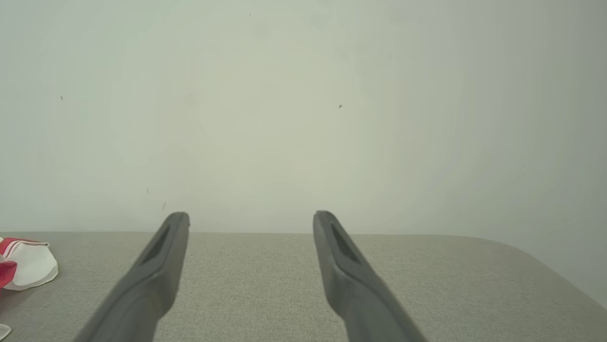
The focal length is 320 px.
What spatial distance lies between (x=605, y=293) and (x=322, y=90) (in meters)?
0.703

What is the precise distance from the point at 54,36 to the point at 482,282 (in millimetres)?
817

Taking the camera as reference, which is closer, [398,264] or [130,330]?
[130,330]

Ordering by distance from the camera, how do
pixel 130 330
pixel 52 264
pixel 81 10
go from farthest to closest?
pixel 81 10 → pixel 52 264 → pixel 130 330

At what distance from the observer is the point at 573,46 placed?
0.602 m

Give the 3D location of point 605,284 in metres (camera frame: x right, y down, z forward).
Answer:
(0.606, 0.228, 0.664)

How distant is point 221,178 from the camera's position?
0.642m

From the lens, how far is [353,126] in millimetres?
630

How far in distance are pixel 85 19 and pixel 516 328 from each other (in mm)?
801

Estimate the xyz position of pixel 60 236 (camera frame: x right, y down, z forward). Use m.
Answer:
(-0.449, 0.116, 0.519)

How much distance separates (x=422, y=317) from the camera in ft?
1.066

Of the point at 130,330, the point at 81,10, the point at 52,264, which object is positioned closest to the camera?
the point at 130,330

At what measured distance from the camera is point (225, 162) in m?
0.636

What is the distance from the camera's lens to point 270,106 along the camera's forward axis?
2.038 feet

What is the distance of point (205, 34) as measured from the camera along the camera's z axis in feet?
1.951

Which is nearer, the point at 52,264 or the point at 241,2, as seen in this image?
the point at 52,264

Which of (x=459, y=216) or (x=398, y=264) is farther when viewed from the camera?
(x=459, y=216)

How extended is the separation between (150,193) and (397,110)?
52.0 centimetres

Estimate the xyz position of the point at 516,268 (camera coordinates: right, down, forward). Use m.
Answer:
(0.273, 0.126, 0.425)

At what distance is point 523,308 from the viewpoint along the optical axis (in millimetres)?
346

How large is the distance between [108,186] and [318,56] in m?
0.505

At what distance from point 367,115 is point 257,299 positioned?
415 mm

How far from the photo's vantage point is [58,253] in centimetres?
44.8
